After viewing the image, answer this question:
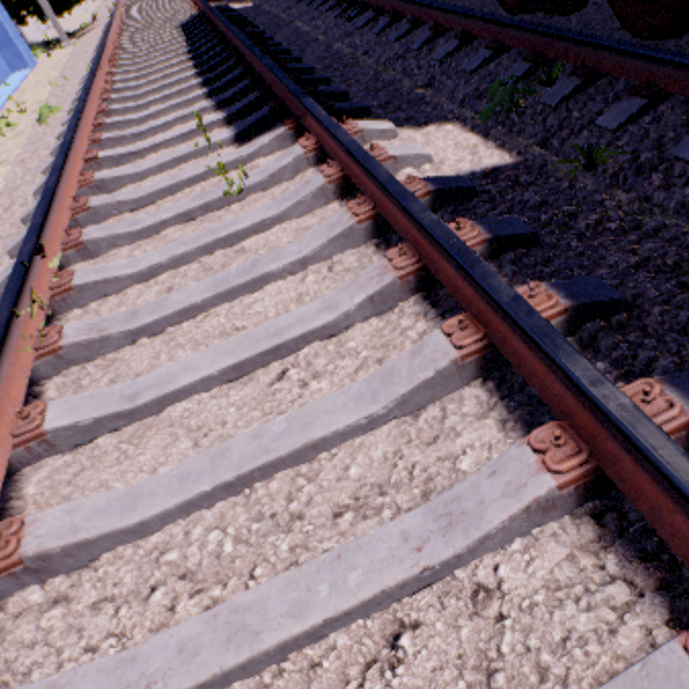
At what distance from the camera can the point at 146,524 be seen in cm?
241

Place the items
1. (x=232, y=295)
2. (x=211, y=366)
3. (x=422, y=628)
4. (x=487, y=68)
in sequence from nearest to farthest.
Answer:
(x=422, y=628)
(x=211, y=366)
(x=232, y=295)
(x=487, y=68)

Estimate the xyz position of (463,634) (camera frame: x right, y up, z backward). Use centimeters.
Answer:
(31, -76, -161)

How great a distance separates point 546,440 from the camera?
6.00 feet

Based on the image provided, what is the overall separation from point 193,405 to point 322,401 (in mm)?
737

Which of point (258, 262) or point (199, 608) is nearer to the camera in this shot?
point (199, 608)

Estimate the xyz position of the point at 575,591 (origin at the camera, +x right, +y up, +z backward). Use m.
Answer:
(0.61, -0.65, -1.59)

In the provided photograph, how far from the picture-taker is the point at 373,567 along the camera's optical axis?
5.97ft

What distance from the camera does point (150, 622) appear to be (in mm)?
2081

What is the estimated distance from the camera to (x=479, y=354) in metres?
2.39

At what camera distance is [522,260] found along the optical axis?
3.02 metres

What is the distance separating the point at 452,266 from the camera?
278cm

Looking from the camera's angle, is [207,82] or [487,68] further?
[207,82]

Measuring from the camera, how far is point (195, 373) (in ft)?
10.1

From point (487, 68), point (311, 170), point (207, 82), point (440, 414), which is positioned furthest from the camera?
point (207, 82)

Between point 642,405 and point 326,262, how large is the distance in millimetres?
2260

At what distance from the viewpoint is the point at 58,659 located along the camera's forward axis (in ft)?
6.92

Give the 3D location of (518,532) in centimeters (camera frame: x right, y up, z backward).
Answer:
(50, -54, -177)

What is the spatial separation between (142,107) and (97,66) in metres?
2.94

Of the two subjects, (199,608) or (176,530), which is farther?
(176,530)

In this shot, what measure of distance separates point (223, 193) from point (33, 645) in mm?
3236

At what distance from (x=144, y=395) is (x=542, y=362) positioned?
1.82m

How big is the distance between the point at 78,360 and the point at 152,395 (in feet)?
2.86
